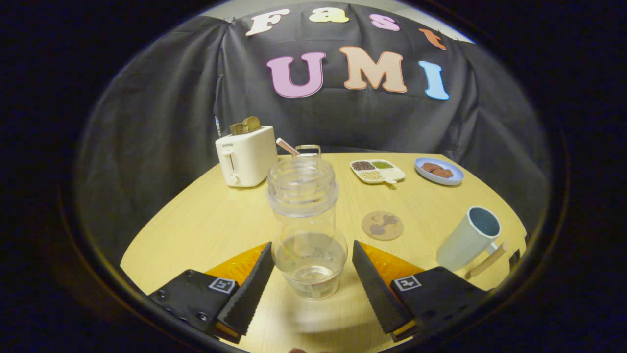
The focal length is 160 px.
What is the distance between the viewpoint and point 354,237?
260 mm

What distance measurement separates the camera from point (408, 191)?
0.382 m

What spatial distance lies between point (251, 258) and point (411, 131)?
851 millimetres

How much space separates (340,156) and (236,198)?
39.4 cm

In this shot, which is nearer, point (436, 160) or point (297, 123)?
point (436, 160)

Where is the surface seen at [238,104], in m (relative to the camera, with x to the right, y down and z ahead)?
(-0.386, -0.444, 0.632)

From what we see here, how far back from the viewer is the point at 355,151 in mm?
749

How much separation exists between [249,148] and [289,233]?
1.049ft

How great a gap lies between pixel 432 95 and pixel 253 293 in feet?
3.281

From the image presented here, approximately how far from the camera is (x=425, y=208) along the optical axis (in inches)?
12.52

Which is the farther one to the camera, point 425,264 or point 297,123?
point 297,123

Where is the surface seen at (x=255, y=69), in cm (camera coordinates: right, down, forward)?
(-29.5, -61.7, 53.4)

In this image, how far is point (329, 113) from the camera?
2.150 feet

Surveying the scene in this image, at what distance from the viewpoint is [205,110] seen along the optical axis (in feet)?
1.927

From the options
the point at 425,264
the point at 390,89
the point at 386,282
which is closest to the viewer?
the point at 386,282

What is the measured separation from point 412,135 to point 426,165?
12.08 inches

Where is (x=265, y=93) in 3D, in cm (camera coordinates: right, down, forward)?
(-24.1, -47.5, 60.7)

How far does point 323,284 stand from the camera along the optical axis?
0.364 feet

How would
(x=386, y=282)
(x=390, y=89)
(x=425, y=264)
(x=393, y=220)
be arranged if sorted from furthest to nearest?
1. (x=390, y=89)
2. (x=393, y=220)
3. (x=425, y=264)
4. (x=386, y=282)

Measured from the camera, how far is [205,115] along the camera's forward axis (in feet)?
1.972

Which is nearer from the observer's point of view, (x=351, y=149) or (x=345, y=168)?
(x=345, y=168)

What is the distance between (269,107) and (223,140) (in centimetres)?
41.9

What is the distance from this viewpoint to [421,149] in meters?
0.716
